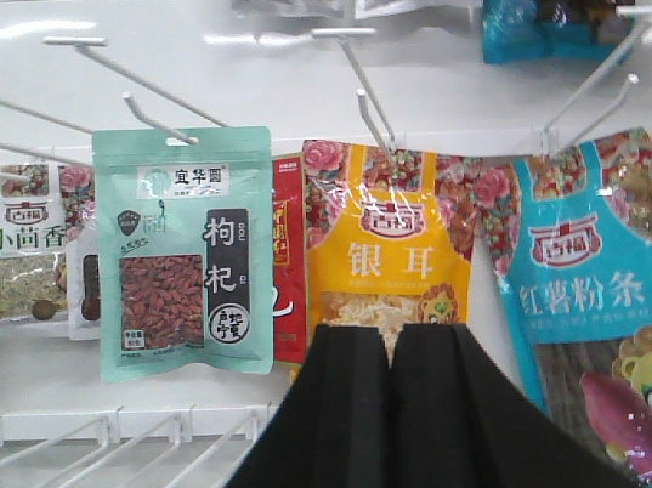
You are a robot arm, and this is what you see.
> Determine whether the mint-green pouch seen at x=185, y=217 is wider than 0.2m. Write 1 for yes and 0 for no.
0
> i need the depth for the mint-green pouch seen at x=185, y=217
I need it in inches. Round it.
Approx. 18in.
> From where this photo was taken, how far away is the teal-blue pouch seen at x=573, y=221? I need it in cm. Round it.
Approx. 59cm.
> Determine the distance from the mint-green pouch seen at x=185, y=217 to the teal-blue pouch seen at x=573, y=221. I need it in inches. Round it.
Approx. 14in.
